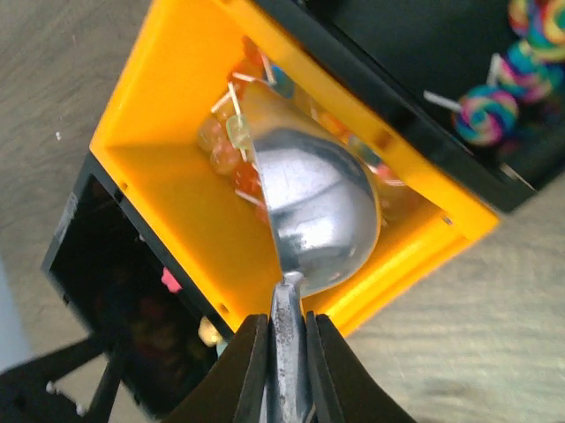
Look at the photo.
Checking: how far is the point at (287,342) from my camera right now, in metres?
0.082 m.
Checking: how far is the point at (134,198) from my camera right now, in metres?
0.186 m.
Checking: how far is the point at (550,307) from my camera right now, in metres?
0.175 m.
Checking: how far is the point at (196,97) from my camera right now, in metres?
0.211 m.
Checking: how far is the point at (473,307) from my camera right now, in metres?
0.192 m.
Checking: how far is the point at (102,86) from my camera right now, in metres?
0.298 m.
